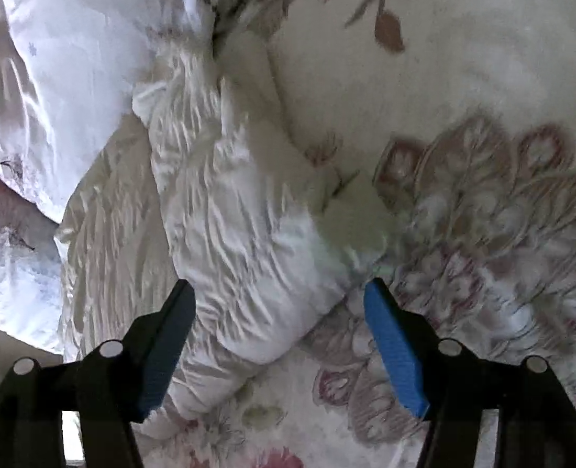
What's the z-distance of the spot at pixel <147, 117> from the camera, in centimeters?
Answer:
The camera is 23.5 cm from the spot at pixel <147, 117>.
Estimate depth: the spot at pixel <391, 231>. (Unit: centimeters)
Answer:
Maybe 12.7 cm.
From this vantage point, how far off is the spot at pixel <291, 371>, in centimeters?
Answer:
The camera is 15.2 cm from the spot at pixel <291, 371>.
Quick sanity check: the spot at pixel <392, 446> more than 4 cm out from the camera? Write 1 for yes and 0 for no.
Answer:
1
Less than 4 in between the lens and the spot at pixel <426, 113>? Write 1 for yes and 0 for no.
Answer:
0
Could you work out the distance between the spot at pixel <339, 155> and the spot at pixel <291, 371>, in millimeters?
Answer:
My estimate is 111 mm.
